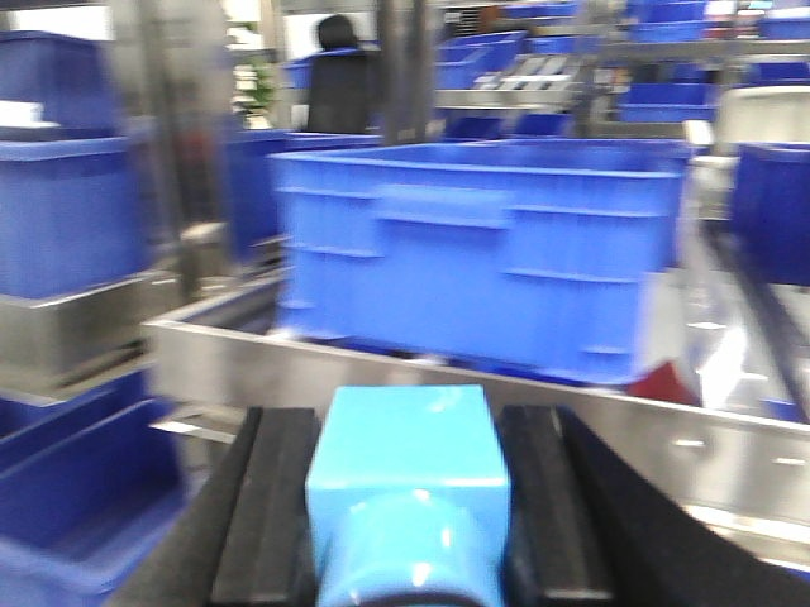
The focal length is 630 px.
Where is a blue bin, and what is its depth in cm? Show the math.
Position in the image: (71, 226)
Opposite edges: (68, 141), (74, 291)
Size in the image = sqrt((74 - 68)**2 + (291 - 141)**2) = 150 px
Actual size ~ 15.6 cm
Distance = focal length * actual size / size in the image = 630 * 15.6 / 150 = 65.5 cm
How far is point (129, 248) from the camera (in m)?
0.723
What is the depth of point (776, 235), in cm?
85.6
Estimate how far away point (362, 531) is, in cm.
9.0
